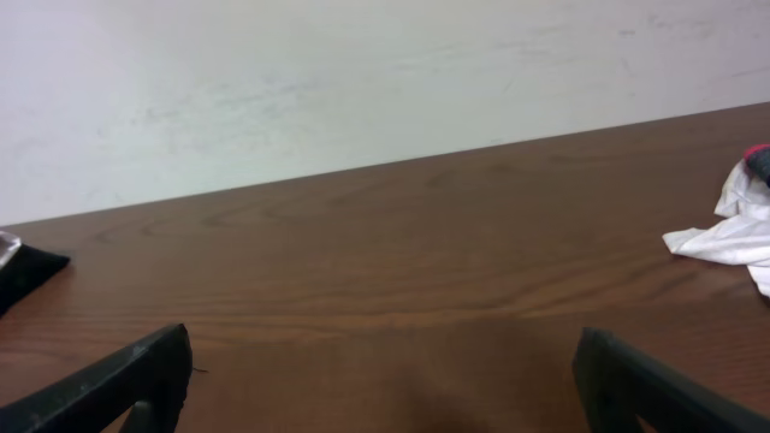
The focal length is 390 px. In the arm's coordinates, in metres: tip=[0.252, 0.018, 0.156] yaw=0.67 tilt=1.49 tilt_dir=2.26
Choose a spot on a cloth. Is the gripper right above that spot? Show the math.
Cloth: pixel (734, 244)
Spot straight below the gripper: below the picture
Error right in the picture ≈ 0.248 m
Error up in the picture ≈ 0.192 m
Picture right, in the arm's axes = (cos(yaw), sin(yaw)) = (cos(0.67), sin(0.67)) = (0.784, 0.621)
Picture up, in the arm's axes = (-sin(yaw), cos(yaw)) = (-0.621, 0.784)
Move = error right × picture right + error up × picture up = 0.248 × (0.784, 0.621) + 0.192 × (-0.621, 0.784) = (0.075, 0.305) m
Target = tip + move = (0.252, 0.018) + (0.075, 0.305) = (0.327, 0.323) m
Length of the move = √(0.075² + 0.305²) = 0.314 m
Lined up (within 0.02 m)? 0.314 ≥ 0.02, so no
